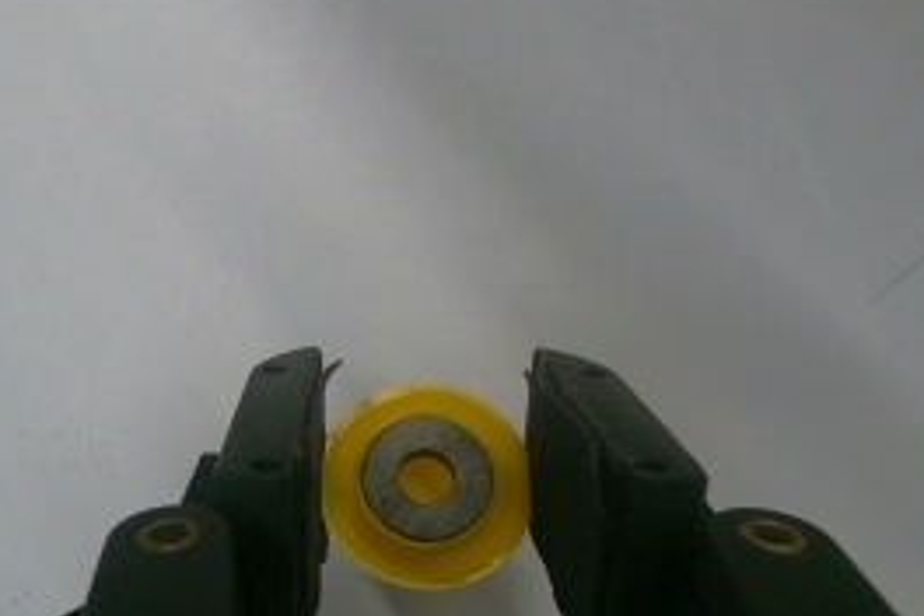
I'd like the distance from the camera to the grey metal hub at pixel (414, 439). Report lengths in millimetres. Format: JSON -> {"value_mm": 89}
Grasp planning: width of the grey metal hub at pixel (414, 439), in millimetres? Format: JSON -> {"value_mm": 15}
